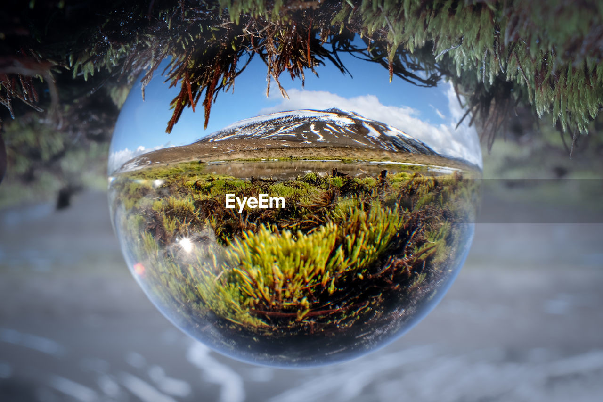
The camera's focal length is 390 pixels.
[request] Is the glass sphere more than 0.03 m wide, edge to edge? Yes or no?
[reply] yes
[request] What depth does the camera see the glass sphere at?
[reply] It's 0.080 m away.
